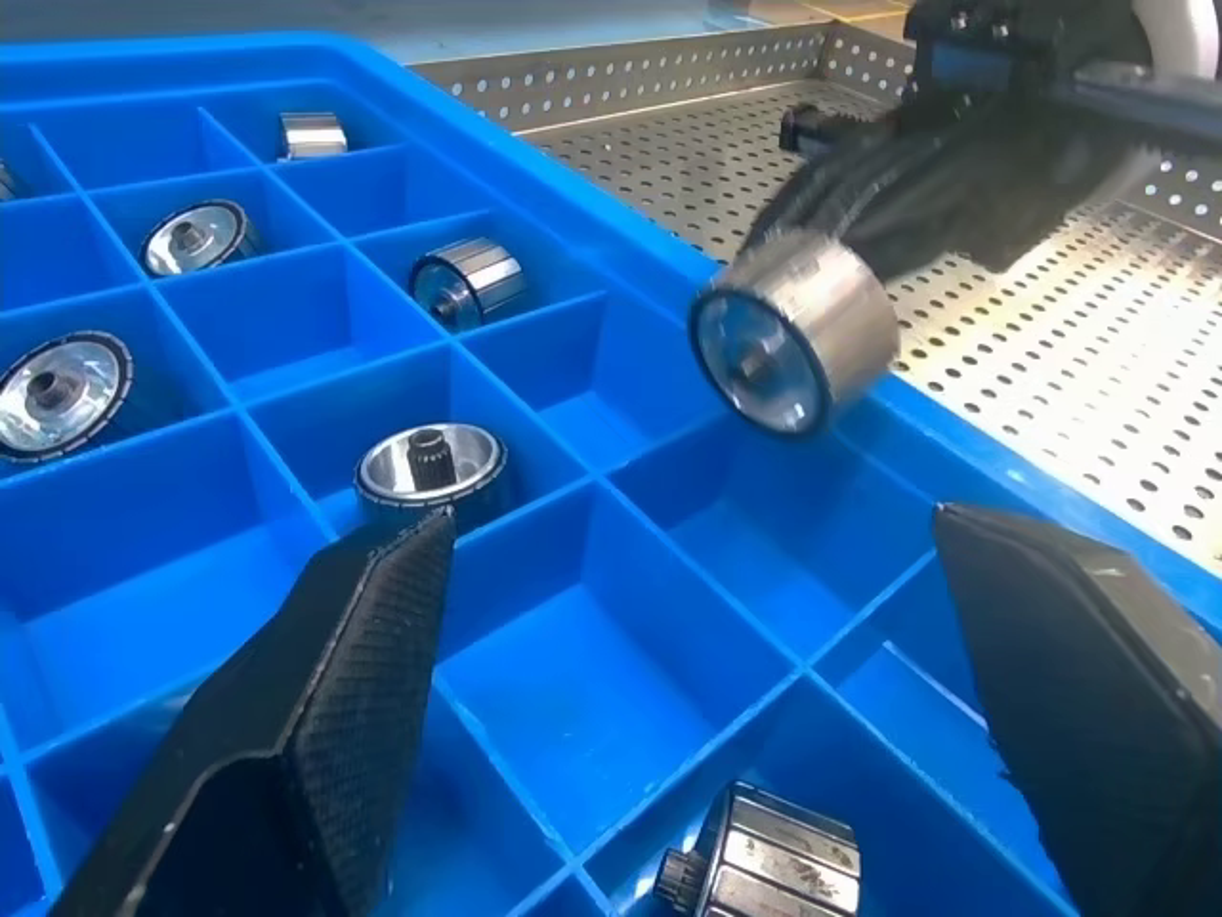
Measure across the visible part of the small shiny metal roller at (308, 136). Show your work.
True size: about 2.1 cm
Opposite edges: (283, 136), (344, 136)
Apparent size = 344 - 283 = 61 px
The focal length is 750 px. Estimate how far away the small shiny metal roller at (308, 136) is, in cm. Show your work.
Distance from the camera = focal length * true size / apparent size = 750 * 2.1 / 61 = 25.8 cm
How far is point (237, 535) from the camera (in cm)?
17.1
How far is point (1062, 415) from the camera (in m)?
0.292
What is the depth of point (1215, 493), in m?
0.263
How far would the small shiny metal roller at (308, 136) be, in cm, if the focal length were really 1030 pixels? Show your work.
Distance from the camera = focal length * true size / apparent size = 1030 * 2.1 / 61 = 35.5 cm
